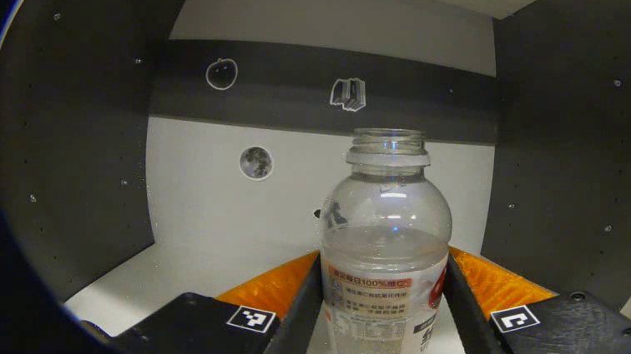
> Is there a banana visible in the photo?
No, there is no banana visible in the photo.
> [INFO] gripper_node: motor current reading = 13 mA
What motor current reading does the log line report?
The log line reports a motor current reading of 13 mA.
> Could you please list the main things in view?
The view contains a clear bottle with a printed label, black and orange gripper fingers with square markers, and a light back wall with a dark band between dark side panels.
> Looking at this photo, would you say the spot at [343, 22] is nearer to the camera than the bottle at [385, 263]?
no
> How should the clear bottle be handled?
Grip its sides gently and keep it upright.
